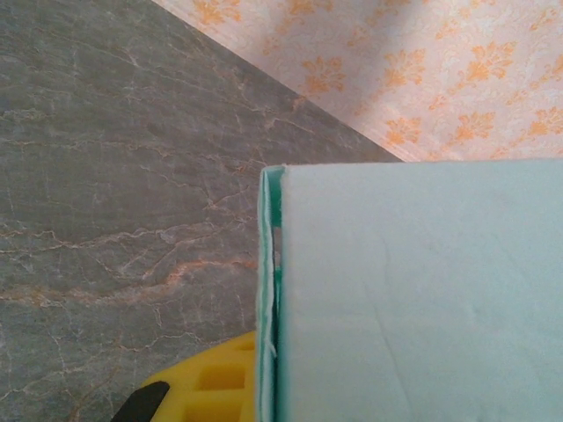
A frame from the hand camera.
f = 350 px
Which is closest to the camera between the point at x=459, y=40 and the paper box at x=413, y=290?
the paper box at x=413, y=290
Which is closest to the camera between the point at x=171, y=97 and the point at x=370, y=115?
the point at x=171, y=97
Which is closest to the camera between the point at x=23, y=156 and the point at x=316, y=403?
the point at x=316, y=403
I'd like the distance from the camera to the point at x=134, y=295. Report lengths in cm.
roughly 20.0 centimeters
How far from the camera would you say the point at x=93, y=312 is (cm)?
roughly 18.4 centimeters
